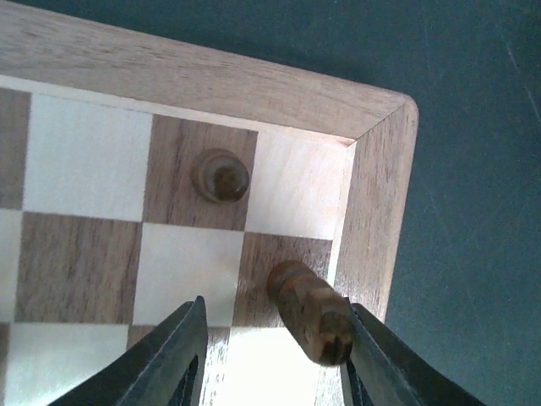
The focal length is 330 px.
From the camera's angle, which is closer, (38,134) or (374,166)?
(38,134)

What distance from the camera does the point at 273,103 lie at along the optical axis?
10.0cm

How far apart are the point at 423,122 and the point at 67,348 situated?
0.152 metres

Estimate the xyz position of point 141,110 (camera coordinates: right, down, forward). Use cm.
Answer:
(-3.6, -2.6, 9.1)

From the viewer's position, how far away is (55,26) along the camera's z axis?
0.274 feet

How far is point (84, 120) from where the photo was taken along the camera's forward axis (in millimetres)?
88

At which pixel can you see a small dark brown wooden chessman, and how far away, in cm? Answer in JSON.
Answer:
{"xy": [310, 311], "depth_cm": 7.6}

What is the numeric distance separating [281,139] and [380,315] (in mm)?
71

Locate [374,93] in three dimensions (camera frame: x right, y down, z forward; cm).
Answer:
(3.3, -3.6, 10.7)

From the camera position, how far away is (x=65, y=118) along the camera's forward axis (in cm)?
8.6

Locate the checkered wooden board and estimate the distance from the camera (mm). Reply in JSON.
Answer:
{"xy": [376, 211], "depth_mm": 112}

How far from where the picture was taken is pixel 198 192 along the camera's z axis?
0.095 m

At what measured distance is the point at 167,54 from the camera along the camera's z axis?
0.091 metres

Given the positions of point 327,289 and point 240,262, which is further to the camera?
point 240,262

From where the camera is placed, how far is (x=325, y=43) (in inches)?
4.99

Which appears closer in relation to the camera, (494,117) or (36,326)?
(36,326)

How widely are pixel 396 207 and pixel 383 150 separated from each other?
0.020 metres

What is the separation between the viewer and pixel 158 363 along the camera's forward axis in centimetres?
6.3

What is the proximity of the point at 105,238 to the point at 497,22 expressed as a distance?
7.07 inches
